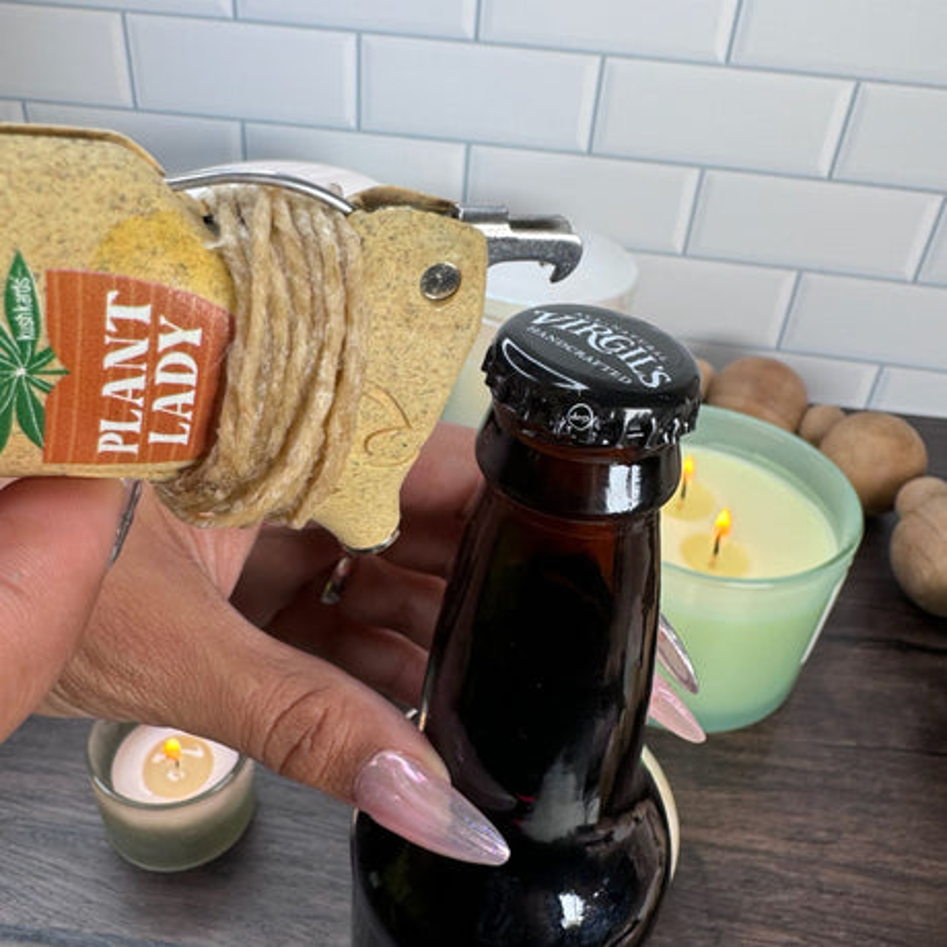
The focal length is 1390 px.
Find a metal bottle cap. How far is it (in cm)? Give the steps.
Pixel: (593, 377)
Edge pixels: (486, 353), (698, 402)
Apparent span = √((698 − 486)² + (402 − 353)²) = 218 px
Actual span ≈ 3.2 cm
Distance = focal length × actual span ÷ apparent span = 1390 × 3.2 ÷ 218 = 20.4 cm
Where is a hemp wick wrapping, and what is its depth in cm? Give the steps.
Pixel: (281, 363)
Edge pixels: (256, 523), (301, 198)
Apparent span = √((301 − 256)² + (523 − 198)²) = 328 px
Actual span ≈ 4.6 cm
Distance = focal length × actual span ÷ apparent span = 1390 × 4.6 ÷ 328 = 19.5 cm
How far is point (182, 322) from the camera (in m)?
0.19
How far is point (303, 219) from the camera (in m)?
0.20
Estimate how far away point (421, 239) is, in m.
0.20
